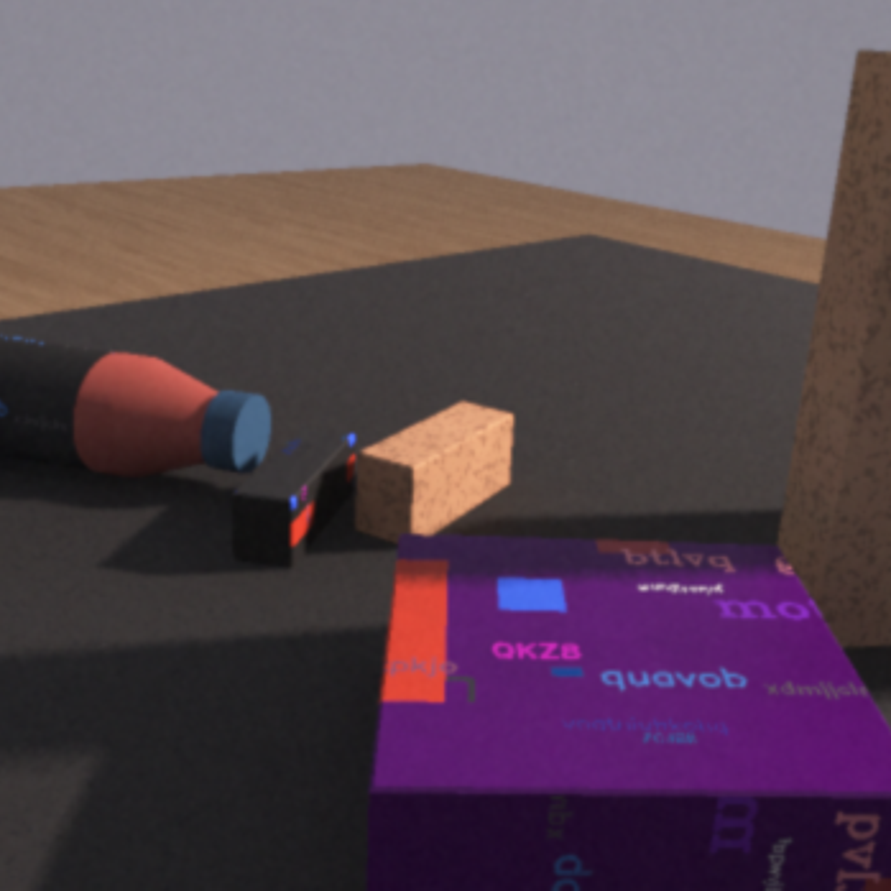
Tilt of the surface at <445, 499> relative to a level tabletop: 90 degrees
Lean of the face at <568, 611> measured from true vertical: 90 degrees
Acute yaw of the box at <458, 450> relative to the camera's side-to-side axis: 57 degrees
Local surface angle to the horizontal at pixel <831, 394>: 90 degrees
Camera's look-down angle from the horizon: 22 degrees
